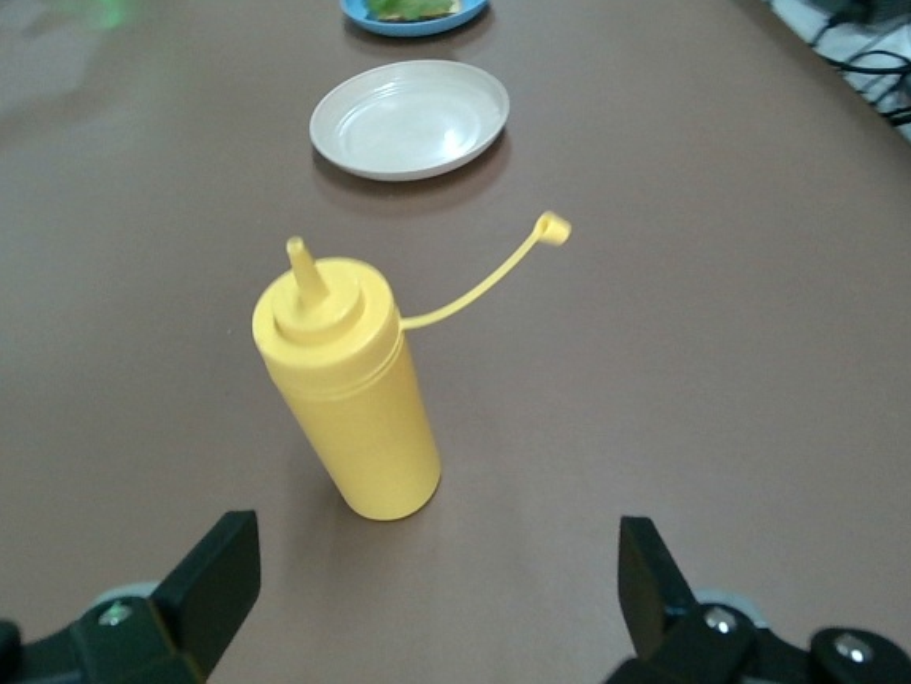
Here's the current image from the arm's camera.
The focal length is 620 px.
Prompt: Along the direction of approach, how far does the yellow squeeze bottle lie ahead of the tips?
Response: 0.089 meters

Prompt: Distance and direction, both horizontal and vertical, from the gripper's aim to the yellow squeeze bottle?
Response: Left: 0.051 meters / up: 0.042 meters

